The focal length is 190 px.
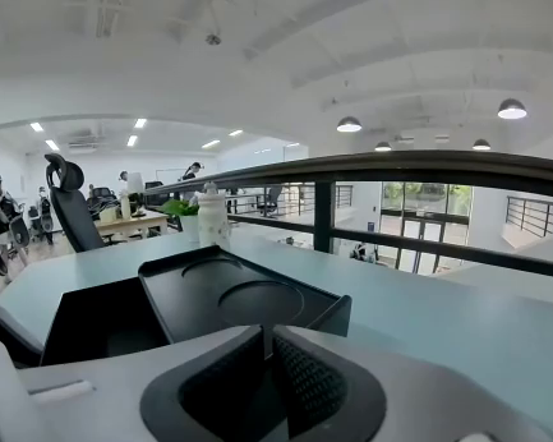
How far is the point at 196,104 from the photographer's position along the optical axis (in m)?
2.976

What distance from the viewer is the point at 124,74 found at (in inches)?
80.19

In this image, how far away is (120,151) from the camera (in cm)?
397.4

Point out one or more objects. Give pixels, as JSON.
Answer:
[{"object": "open drawer", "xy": [106, 318]}]

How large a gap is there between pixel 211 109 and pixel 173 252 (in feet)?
11.556

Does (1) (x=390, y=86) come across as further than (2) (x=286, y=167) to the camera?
Yes

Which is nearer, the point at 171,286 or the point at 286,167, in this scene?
the point at 171,286

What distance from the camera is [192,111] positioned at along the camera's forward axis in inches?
117.46

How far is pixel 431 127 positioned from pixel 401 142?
957 millimetres

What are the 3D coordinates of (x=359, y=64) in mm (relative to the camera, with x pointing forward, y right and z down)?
(3285, 1753, -3256)

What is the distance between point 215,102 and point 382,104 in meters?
4.202

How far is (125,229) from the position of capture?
1.265 meters

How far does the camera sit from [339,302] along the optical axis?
15.1 cm

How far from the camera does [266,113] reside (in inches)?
158.57

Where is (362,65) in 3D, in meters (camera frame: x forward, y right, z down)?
(3.303, 1.815, -3.247)

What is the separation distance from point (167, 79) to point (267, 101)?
7.011 ft

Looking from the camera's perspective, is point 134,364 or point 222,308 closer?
point 134,364

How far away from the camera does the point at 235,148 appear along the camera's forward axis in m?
5.640
